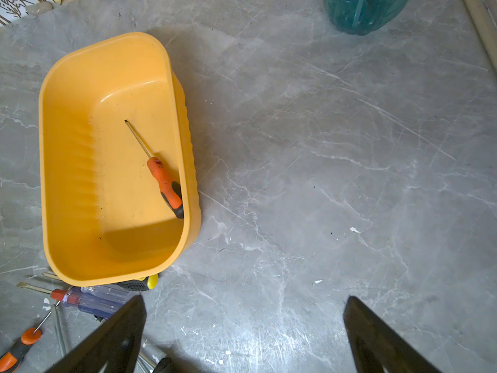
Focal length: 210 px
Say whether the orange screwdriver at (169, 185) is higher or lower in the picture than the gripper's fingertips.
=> higher
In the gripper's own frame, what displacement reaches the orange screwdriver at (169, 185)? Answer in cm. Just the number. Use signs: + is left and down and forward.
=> 8.3, 2.3, 16.2
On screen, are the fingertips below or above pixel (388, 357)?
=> above
